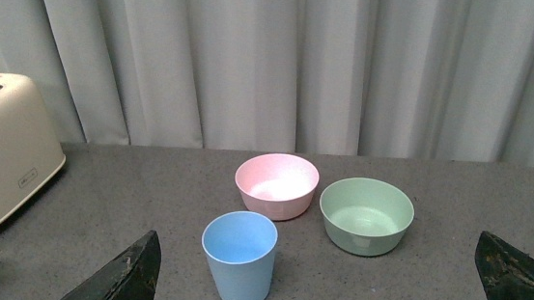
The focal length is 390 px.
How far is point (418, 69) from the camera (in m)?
0.614
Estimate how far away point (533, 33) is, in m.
0.563
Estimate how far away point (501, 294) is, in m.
0.089
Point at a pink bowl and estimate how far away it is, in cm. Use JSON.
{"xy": [276, 183], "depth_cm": 60.3}
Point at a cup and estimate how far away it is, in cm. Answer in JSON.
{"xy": [240, 239], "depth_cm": 43.3}
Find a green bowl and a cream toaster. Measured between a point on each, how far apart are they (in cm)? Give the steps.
Green bowl: at (367, 212), depth ≈ 53.9 cm
Cream toaster: at (14, 148), depth ≈ 53.4 cm
Gap across the image ≈ 50.3 cm
Depth gap = 53.9 - 53.4 = 0.5 cm
Straight-line distance = √(gap across the image² + depth gap²) = √(50.3² + 0.5²) = 50.3 cm
